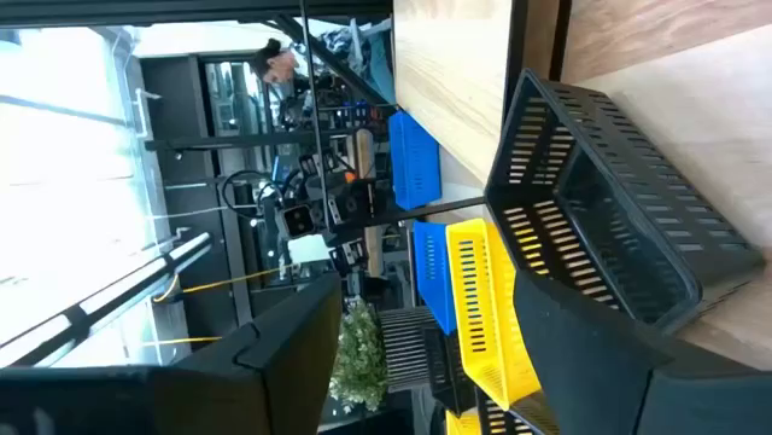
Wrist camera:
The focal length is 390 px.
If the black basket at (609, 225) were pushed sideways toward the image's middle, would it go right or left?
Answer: left
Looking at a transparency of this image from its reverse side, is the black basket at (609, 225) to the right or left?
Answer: left
